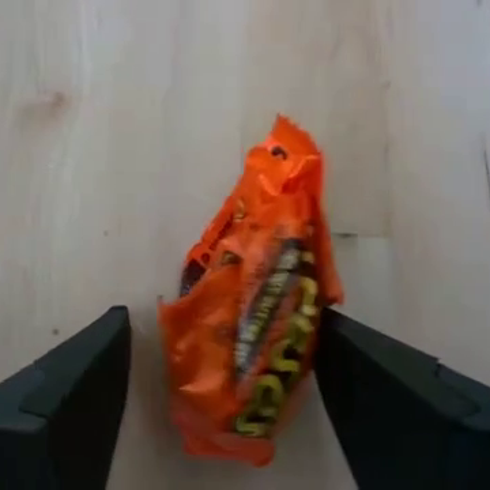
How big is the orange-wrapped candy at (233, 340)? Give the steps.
Real size ≈ 7.1 cm
Edge pixels: (186, 448), (319, 149)
Apparent size = √((319 - 186)² + (448 - 149)²) = 327 px
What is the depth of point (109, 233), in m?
0.12
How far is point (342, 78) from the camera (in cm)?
13.7
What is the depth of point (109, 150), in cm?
12.2
